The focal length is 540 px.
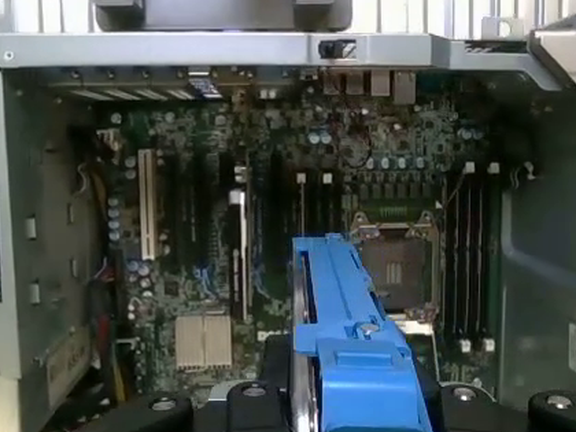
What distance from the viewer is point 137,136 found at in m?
0.420

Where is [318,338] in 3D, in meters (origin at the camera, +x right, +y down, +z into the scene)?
(0.007, 0.029, 0.132)

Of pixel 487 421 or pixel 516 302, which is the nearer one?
pixel 487 421

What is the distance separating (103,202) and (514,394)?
1.205 feet

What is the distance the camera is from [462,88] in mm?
422

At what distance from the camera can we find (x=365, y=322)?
0.467 feet

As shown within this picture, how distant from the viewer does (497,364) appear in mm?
461

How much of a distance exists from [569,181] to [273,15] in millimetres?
256

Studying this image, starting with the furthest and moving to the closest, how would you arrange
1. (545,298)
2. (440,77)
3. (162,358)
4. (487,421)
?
(162,358) → (440,77) → (545,298) → (487,421)

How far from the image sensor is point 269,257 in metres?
0.438

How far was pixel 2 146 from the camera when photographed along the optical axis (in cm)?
27.8

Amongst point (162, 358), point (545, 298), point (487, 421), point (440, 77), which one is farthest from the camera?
point (162, 358)

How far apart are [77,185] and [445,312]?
11.96 inches

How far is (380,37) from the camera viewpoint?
0.277m

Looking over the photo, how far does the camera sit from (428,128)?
43.2cm

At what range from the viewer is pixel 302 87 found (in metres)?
0.418

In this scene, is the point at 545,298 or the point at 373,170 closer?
the point at 545,298

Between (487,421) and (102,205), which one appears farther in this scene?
(102,205)

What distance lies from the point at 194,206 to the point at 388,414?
343 millimetres

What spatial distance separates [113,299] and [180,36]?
240 mm

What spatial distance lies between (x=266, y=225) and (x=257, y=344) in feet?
0.324

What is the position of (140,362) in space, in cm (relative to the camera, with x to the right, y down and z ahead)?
(-11.9, 11.9, 44.5)

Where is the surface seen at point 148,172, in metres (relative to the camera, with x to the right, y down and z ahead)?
(-0.105, -0.034, 0.412)
